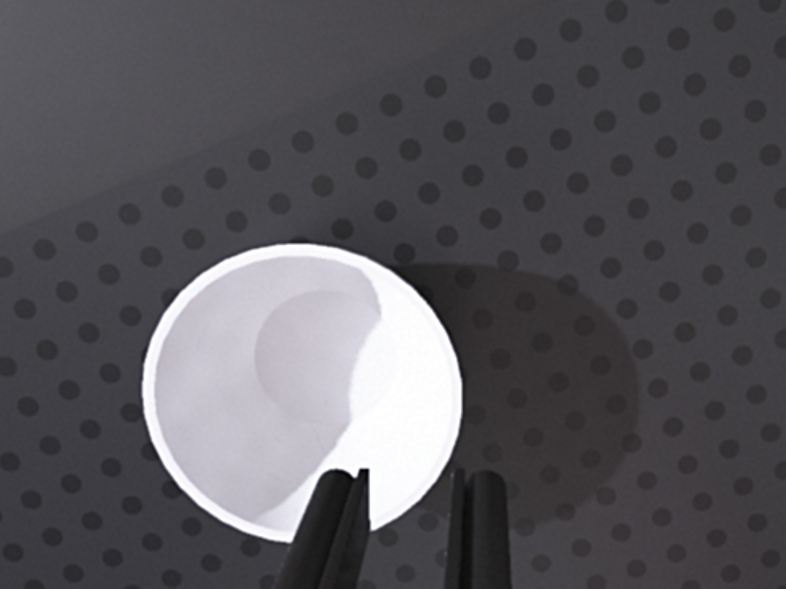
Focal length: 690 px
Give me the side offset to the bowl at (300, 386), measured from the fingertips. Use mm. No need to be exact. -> 52 millimetres left.
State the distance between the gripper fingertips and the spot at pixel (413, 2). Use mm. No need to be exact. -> 158 millimetres.
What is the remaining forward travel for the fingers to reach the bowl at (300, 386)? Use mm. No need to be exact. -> 123 millimetres.
